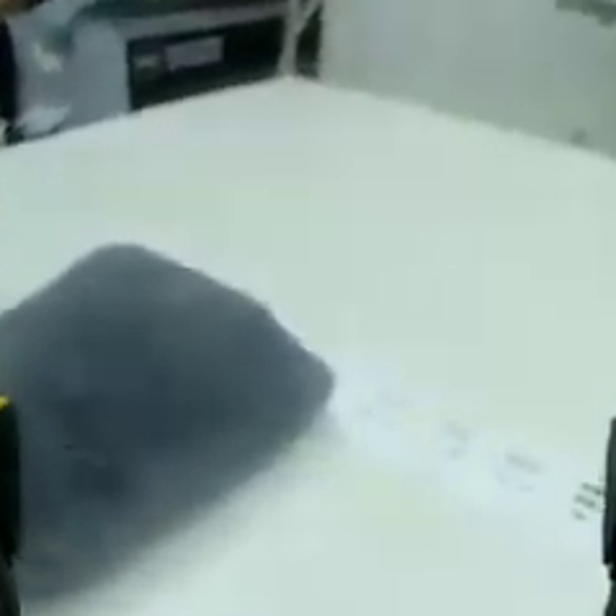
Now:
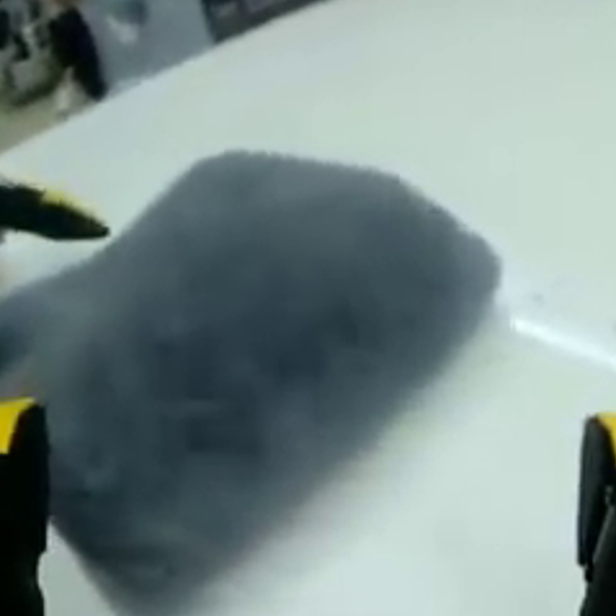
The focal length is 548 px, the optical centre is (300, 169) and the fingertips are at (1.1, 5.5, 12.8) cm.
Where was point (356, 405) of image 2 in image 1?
[209, 472]
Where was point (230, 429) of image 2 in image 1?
[111, 475]
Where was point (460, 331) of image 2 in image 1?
[296, 428]
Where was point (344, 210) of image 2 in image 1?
[219, 317]
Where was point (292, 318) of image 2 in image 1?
[166, 399]
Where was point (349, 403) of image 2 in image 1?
[203, 469]
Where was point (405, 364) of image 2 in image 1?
[249, 448]
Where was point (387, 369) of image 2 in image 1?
[234, 450]
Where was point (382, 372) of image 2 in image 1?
[230, 451]
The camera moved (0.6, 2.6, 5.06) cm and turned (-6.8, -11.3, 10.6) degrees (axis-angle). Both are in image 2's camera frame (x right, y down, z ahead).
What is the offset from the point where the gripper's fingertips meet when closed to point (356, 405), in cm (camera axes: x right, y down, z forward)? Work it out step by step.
Match in image 1: (209, 472)
Lens distortion: too large to triangulate
Depth by eye ~ 16.7 cm
Right of the camera ~ 1.9 cm
Down from the camera ~ 7.8 cm
From the fingertips = (right, down, depth) - fingertips = (1.9, 7.8, 16.7) - (1.1, 5.5, 12.8) = (0.8, 2.3, 3.9) cm
If I closed now, would that point be between the fingertips? no
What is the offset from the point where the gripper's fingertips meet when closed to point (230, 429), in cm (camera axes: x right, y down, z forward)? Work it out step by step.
Match in image 1: (111, 475)
Lens distortion: too large to triangulate
Depth by eye ~ 15.1 cm
Right of the camera ~ -2.1 cm
Down from the camera ~ 7.8 cm
From the fingertips = (right, down, depth) - fingertips = (-2.1, 7.8, 15.1) - (1.1, 5.5, 12.8) = (-3.2, 2.3, 2.3) cm
If I closed now, would that point be between the fingertips? no
